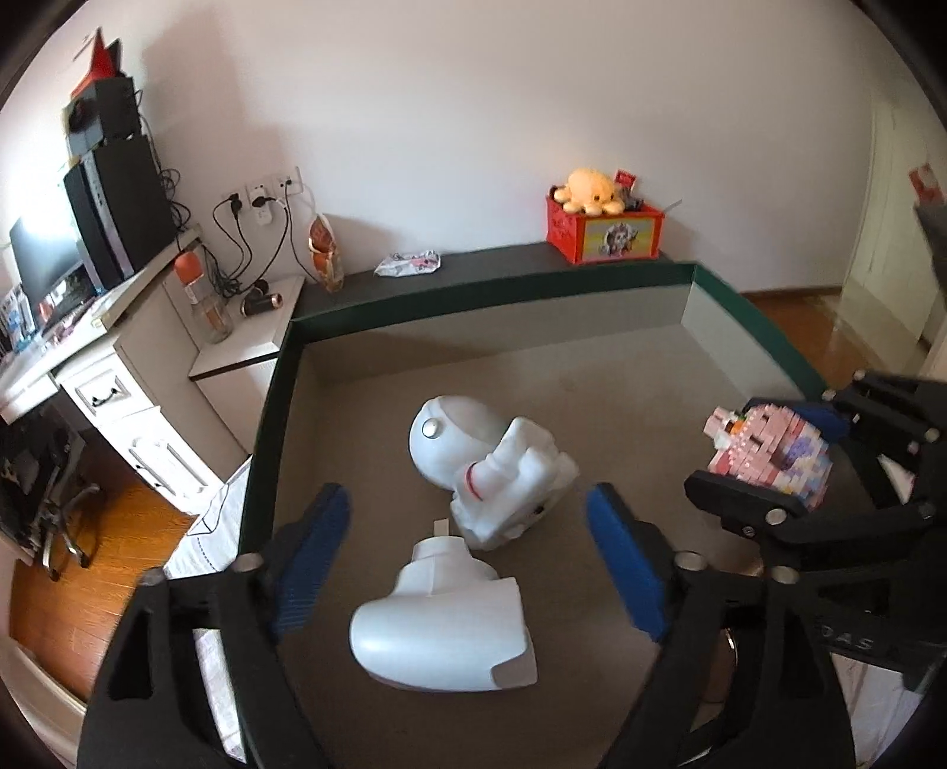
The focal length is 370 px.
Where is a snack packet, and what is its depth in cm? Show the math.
Pixel: (409, 264)
Endpoints: (376, 267), (441, 261)
Apparent span = sqrt((441 - 376)**2 + (267 - 261)**2) = 65 px
Actual span ~ 19.2 cm
Depth = focal length * actual span / apparent span = 370 * 19.2 / 65 = 109.3 cm
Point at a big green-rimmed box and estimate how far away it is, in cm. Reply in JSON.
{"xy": [269, 415], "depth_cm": 14.6}
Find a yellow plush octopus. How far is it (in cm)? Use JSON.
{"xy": [590, 190], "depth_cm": 85.0}
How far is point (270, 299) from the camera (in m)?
0.876
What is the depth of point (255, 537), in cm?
10.9
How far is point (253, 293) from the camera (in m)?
0.915
